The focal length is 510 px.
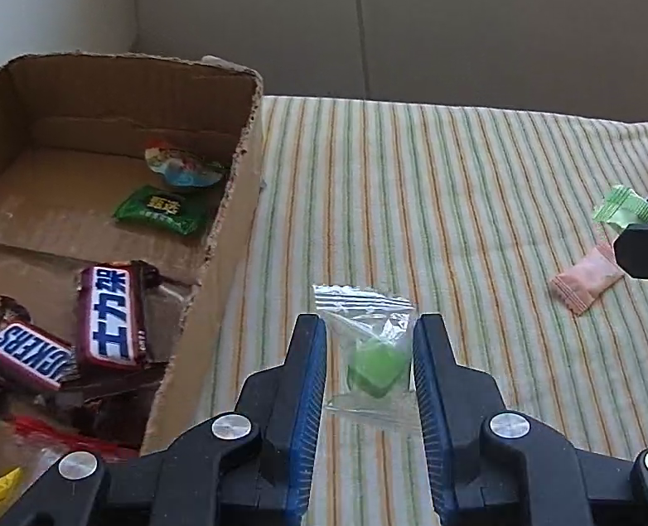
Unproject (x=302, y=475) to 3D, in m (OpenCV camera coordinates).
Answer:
(-0.004, 0.035, 0.079)

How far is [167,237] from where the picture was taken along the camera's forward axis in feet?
0.761

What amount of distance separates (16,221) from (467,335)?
0.228m

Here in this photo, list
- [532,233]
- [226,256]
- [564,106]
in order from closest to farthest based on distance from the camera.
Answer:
[226,256]
[532,233]
[564,106]

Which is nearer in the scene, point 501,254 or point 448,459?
point 448,459

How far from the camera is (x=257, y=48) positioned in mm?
624

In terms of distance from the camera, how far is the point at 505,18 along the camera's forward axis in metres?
0.572

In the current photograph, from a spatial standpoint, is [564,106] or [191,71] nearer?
[191,71]

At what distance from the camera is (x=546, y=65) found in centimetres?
62.5

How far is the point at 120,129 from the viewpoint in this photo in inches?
10.22

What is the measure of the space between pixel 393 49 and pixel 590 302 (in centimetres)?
49.3

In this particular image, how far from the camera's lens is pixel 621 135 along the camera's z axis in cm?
30.4

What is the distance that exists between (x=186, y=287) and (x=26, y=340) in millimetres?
74

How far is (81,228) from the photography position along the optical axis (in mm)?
233

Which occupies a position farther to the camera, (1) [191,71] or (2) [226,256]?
(1) [191,71]

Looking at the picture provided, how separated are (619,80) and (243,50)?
556 millimetres

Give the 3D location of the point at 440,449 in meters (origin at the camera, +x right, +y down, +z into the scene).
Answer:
(0.018, 0.030, 0.076)

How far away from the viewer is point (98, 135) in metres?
0.264

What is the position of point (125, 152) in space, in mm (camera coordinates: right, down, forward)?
(-113, -59, 267)

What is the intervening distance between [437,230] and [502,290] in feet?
0.148

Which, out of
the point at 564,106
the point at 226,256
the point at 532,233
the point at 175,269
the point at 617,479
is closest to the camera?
the point at 617,479

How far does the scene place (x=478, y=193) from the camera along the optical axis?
0.873 ft

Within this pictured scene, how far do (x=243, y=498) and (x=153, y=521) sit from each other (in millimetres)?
15
